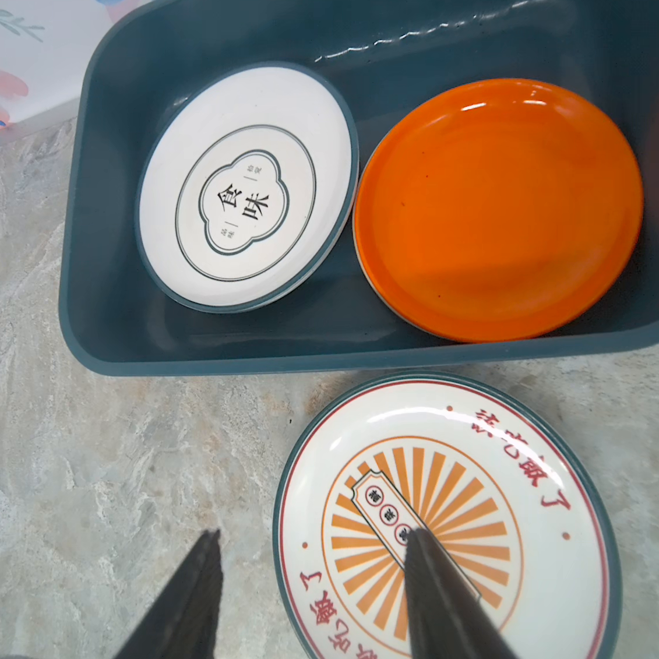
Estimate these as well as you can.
After a pan to centre the dark teal plastic bin @ x=618, y=42 that goes twice as far as needed, on which side of centre does the dark teal plastic bin @ x=618, y=42 end up, right or left? Format: JSON
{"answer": "left"}
The orange plate @ x=497, y=221 would end up on which side, left or right, if the picture were turned through 180°? Format: JSON
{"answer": "left"}
Would the horizontal pixel coordinate of the centre be larger than that of the dark teal plastic bin @ x=618, y=42? Format: JSON
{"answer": "no"}
Which of the image's two halves, right or left, should you print if you want the orange plate @ x=497, y=221 out of the print? Format: JSON
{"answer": "left"}
